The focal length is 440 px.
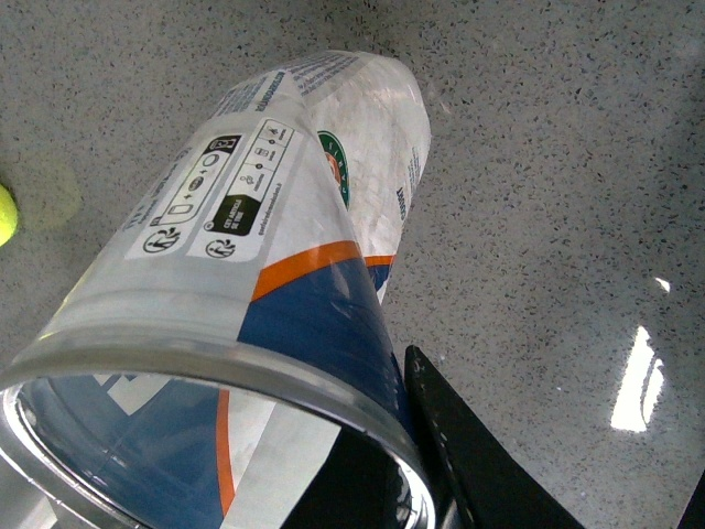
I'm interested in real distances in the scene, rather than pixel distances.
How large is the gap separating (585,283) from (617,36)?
137 millimetres

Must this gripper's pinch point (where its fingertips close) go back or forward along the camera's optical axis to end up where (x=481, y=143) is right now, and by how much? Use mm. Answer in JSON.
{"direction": "forward", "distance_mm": 152}

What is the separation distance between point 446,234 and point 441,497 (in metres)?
0.225

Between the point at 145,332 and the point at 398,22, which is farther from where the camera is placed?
the point at 398,22

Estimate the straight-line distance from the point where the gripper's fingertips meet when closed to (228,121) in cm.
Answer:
6.8

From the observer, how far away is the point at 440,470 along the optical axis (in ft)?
0.224

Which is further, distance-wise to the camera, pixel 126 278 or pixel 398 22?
pixel 398 22

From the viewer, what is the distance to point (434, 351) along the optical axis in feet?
1.047

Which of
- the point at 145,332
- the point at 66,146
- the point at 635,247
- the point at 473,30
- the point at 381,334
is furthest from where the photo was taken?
the point at 66,146

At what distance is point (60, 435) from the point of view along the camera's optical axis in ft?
0.286

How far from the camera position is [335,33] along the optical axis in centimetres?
24.7

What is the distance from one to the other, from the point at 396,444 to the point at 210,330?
3.3 centimetres

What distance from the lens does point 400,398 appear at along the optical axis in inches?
3.05

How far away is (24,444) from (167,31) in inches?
10.34

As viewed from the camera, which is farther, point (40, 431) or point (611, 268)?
point (611, 268)

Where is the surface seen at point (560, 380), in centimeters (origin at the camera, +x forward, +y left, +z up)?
(30.5, -14.5, -7.7)

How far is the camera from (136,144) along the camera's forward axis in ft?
1.003

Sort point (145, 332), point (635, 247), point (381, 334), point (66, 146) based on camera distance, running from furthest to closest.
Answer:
point (66, 146)
point (635, 247)
point (381, 334)
point (145, 332)

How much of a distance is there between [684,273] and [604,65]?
0.130 metres

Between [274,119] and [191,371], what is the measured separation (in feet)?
0.224

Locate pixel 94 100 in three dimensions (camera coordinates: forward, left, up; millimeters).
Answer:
(299, 177, 117)

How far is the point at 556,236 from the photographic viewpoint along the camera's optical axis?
265 mm

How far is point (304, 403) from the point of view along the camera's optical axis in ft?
0.202

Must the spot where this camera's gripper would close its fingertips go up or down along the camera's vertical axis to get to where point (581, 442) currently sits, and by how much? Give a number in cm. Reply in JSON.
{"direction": "down", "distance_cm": 10.5}

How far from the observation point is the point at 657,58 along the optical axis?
21.7cm

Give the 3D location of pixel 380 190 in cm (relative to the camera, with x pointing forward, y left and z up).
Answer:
(15.3, -1.0, 2.8)

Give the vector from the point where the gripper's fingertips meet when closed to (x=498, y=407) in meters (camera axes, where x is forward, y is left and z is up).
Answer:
(0.224, -0.100, -0.080)
